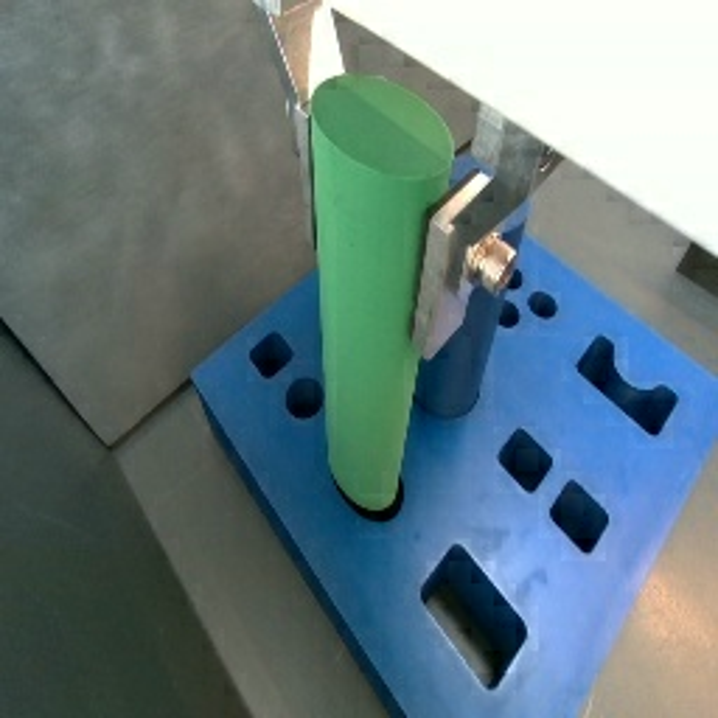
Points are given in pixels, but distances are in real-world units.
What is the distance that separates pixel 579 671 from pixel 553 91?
0.19 meters

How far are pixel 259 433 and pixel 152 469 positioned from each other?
96mm

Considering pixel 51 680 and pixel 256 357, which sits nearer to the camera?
pixel 51 680

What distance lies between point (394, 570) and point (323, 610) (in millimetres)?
60

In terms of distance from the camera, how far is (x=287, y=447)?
242 millimetres

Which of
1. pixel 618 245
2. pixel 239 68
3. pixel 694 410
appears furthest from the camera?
pixel 618 245

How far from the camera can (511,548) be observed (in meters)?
0.21

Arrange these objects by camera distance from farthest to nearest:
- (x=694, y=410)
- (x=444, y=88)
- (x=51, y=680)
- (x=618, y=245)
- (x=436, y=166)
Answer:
1. (x=444, y=88)
2. (x=618, y=245)
3. (x=694, y=410)
4. (x=51, y=680)
5. (x=436, y=166)

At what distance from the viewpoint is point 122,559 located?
0.22 metres

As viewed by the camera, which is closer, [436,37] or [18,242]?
[436,37]

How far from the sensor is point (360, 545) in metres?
0.22

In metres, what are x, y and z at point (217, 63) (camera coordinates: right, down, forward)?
(-0.099, -0.167, 0.324)

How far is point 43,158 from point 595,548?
14.05 inches

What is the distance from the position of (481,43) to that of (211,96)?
0.961ft

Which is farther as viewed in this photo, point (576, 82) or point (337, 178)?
point (337, 178)

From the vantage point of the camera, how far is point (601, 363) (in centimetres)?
28.3

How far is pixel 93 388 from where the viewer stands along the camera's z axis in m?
0.29

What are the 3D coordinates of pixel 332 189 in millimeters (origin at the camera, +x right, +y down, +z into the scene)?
(-5, -37, 126)

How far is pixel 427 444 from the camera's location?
241mm

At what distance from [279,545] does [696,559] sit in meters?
0.25

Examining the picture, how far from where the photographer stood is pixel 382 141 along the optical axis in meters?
0.12

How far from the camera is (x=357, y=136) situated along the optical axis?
0.12 m

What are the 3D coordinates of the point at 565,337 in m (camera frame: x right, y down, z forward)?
(0.134, -0.011, 0.273)
